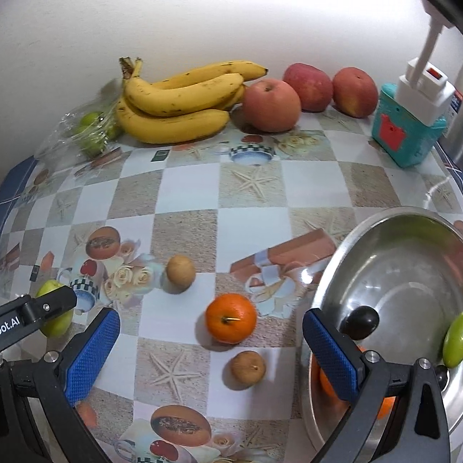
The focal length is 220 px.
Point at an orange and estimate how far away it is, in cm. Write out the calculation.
Location: (231, 315)
Opposite edges: (212, 336), (249, 300)
Span in the image = √((249 − 212)² + (336 − 300)²) = 52 px
Actual span ≈ 3.6 cm
Distance from the camera = focal length × actual span / span in the image = 220 × 3.6 / 52 = 15.2 cm
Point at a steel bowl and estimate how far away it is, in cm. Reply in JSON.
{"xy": [391, 247], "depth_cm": 15.0}
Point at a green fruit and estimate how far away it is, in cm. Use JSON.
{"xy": [55, 326], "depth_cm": 13.9}
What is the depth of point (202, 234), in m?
0.203
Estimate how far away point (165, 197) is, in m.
0.230
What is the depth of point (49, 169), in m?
0.349
